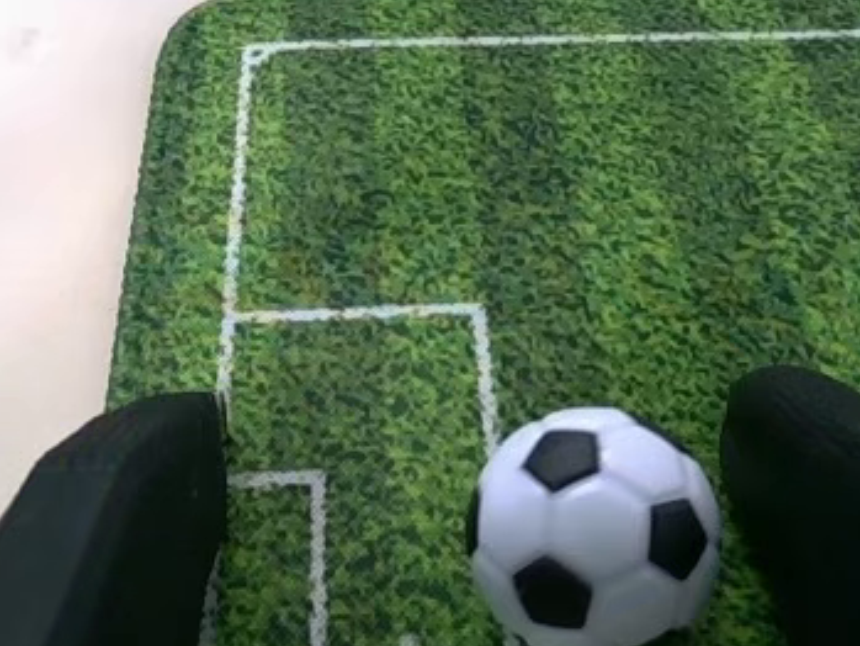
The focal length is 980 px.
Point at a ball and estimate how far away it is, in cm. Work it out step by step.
Position in the image: (592, 528)
Endpoints: (476, 584), (707, 479)
Size in pixels = sqrt((707 - 476)**2 + (584 - 479)**2) = 254 px
True size ~ 2.3 cm
Depth = focal length * true size / size in pixels = 980 * 2.3 / 254 = 8.9 cm
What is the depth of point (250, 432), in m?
0.107
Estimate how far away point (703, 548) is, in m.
0.087
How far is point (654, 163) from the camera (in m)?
0.134
